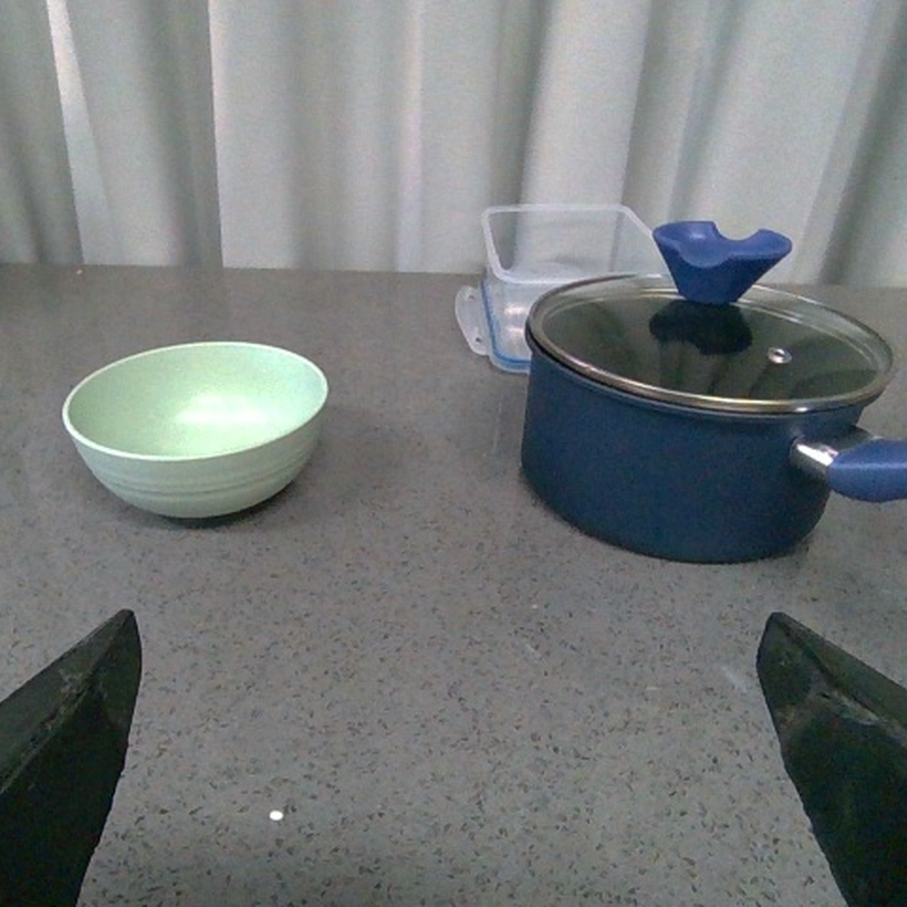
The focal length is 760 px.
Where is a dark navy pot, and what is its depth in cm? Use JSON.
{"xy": [703, 426], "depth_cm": 31.8}
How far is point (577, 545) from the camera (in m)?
0.376
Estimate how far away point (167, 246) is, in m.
0.777
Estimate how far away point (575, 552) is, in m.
0.370
